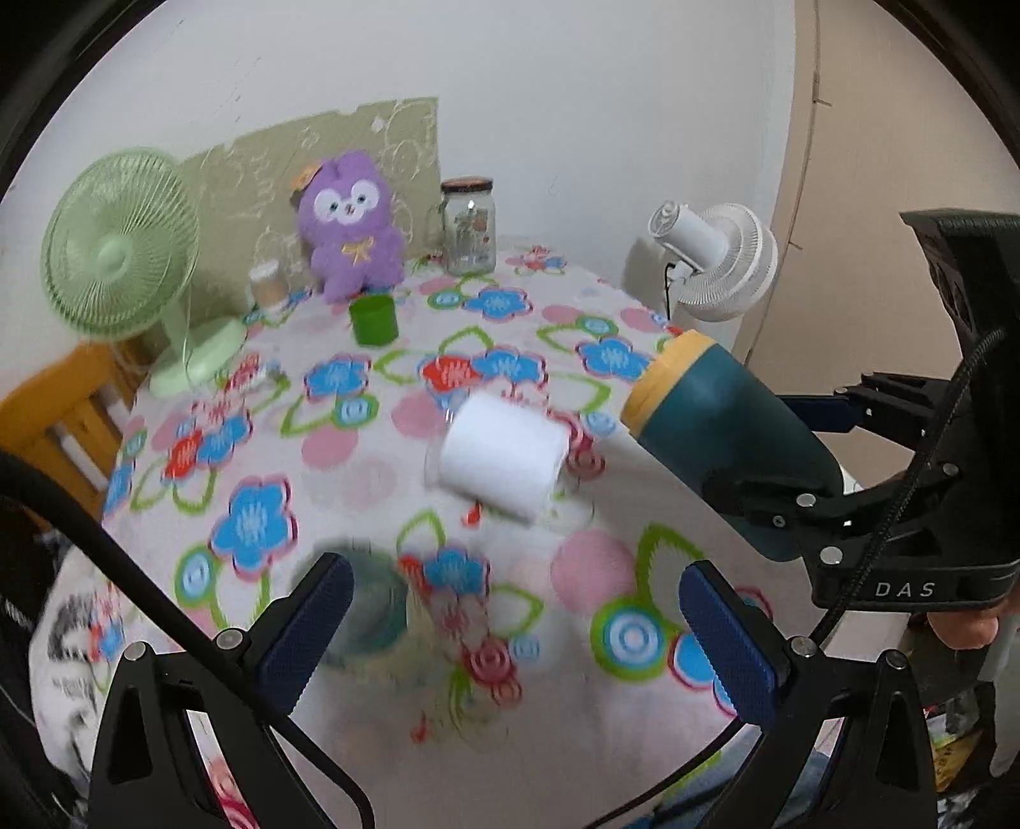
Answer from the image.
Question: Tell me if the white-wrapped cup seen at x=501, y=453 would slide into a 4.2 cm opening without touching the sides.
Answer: no

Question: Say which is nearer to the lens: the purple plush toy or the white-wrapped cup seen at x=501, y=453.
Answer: white-wrapped cup

